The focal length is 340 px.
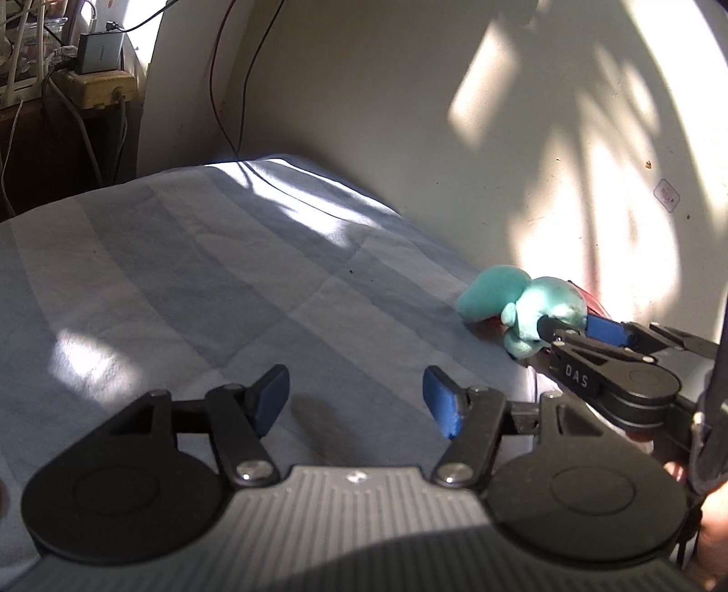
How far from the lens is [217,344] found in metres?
0.172

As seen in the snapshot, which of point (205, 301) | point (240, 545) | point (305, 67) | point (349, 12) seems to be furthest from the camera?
point (305, 67)

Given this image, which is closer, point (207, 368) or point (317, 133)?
point (207, 368)

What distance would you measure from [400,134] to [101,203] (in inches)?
12.37

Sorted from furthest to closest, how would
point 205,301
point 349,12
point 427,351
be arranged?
point 349,12 → point 427,351 → point 205,301

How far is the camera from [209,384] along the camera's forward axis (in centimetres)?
15.4

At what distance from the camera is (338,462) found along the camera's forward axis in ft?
0.492

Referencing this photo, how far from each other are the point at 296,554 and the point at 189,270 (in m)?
0.197

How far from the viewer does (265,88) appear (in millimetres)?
394

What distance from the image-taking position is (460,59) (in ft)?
0.938

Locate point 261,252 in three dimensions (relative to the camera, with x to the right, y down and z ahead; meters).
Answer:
(-0.068, -0.030, 0.242)

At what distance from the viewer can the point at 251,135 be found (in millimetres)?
432

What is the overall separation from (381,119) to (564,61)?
0.730ft

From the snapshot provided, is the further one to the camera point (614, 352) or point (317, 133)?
point (317, 133)

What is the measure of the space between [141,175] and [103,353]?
14.66 inches

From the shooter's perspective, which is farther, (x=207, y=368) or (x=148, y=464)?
(x=207, y=368)

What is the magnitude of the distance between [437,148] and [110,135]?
40.4 centimetres

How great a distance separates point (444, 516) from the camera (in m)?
0.048

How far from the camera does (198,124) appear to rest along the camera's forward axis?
1.347 feet

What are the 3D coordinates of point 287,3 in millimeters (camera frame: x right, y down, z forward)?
(-89, -384, 323)

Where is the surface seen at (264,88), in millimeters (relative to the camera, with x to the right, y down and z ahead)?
(-124, -280, 394)

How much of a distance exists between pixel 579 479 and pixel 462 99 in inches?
14.26

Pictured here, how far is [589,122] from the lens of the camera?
25.2cm
